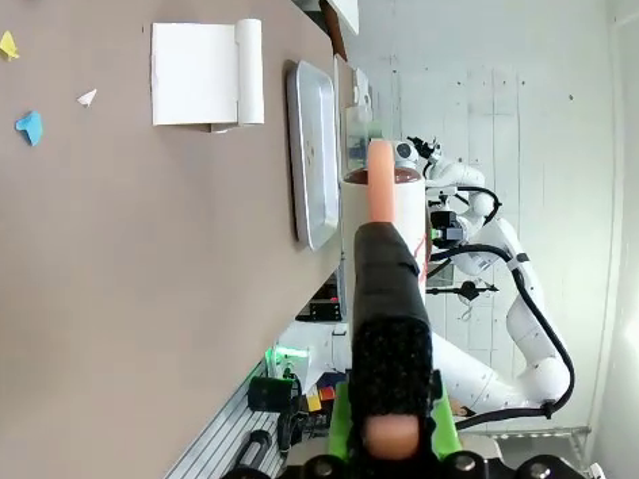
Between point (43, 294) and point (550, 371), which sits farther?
point (550, 371)

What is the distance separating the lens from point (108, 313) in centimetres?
37.8

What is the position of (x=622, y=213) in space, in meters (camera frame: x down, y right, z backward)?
(-0.219, 2.341, -3.321)

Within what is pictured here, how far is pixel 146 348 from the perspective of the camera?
1.414 feet

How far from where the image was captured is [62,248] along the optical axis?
1.072 feet

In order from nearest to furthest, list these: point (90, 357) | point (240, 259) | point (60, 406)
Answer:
point (60, 406) → point (90, 357) → point (240, 259)

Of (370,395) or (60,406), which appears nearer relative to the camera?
(370,395)

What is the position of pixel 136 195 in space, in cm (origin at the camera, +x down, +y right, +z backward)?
(-4.0, -16.5, -42.2)

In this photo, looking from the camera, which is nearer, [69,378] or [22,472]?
[22,472]

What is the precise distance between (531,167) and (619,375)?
1809mm

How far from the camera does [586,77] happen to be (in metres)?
3.306

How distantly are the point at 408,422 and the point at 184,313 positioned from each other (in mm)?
431

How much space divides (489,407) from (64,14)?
1103 millimetres

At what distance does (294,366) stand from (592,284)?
10.794 feet

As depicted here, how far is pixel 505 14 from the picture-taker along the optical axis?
11.161 ft

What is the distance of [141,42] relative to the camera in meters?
0.416

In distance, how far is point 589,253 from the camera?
351.4 centimetres

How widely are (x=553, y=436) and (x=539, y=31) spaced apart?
3.467 metres

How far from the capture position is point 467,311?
3.863 metres

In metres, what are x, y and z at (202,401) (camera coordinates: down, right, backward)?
(0.183, -0.135, -0.531)

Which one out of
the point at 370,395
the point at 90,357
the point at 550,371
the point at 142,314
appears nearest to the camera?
the point at 370,395

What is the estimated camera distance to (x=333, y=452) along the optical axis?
0.109 meters

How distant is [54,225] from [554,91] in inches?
151.58
